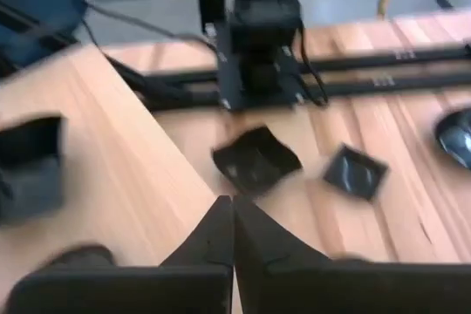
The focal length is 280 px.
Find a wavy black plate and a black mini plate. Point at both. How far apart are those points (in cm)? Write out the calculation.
Wavy black plate: at (2, 188), depth ≈ 20.2 cm
Black mini plate: at (355, 174), depth ≈ 34.8 cm
Offset across the image ≈ 33.2 cm
Depth offset = 34.8 - 20.2 = 14.6 cm
Total distance = sqrt(offset across the image^2 + depth offset^2) = sqrt(33.2^2 + 14.6^2) = 36.3 cm
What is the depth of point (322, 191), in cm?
35.2
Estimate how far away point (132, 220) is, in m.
0.201
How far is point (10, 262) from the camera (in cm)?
19.7
